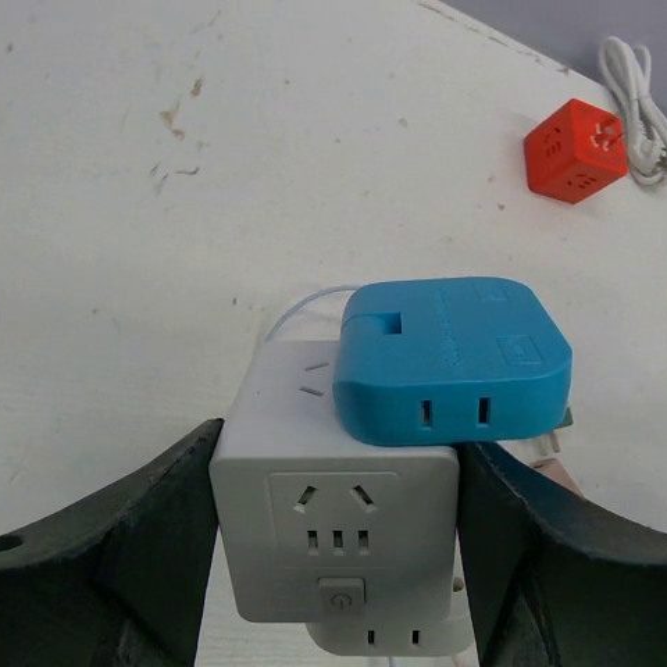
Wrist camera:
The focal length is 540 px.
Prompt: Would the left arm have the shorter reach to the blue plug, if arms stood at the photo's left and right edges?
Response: no

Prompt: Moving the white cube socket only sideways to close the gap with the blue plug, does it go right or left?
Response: right

